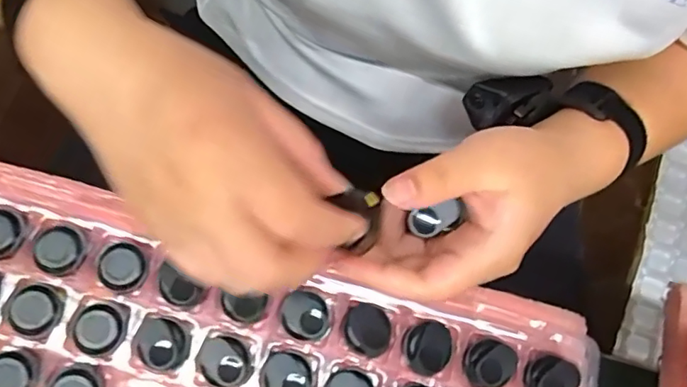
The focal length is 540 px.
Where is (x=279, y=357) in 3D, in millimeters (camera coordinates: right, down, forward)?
(-36, 92, 303)

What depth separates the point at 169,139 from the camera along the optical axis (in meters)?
0.21

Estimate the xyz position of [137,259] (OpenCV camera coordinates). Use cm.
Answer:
(-12.1, 3.9, 31.7)

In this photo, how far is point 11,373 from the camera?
0.29m

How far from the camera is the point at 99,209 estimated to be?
1.049 ft

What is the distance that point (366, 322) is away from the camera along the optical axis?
1.021 ft

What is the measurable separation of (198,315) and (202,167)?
5.51 inches

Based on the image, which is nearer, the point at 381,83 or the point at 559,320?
the point at 559,320

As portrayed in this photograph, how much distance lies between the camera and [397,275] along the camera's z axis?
25.1 cm

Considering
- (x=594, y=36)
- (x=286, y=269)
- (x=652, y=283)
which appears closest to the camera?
(x=286, y=269)

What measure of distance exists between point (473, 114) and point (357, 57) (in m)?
0.10

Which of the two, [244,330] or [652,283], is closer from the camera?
[244,330]

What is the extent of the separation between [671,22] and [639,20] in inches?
0.56

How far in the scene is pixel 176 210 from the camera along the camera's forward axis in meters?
0.21

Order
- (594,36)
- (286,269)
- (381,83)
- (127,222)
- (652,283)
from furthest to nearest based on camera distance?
(652,283), (381,83), (127,222), (594,36), (286,269)

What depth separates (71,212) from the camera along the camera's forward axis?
31.6 centimetres

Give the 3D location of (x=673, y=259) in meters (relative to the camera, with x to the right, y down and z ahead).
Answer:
(0.491, 0.098, 0.812)

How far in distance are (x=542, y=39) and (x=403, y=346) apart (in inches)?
7.53

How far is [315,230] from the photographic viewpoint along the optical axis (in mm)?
218

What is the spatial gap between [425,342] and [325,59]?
0.714ft

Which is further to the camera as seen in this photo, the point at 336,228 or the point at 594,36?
the point at 594,36

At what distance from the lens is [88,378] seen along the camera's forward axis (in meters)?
0.30

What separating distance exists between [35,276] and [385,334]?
206mm
